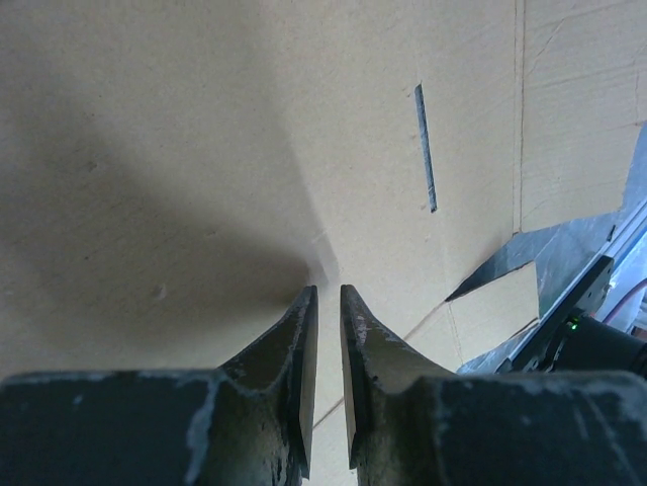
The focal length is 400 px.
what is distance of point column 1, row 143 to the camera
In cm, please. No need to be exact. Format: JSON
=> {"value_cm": 8}
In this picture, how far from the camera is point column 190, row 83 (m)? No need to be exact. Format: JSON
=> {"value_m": 0.10}
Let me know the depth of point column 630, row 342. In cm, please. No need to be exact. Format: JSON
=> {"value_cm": 33}
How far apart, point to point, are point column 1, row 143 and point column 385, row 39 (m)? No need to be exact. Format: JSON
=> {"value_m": 0.11}
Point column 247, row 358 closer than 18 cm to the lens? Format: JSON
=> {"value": true}
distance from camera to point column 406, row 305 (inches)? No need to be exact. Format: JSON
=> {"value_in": 8}
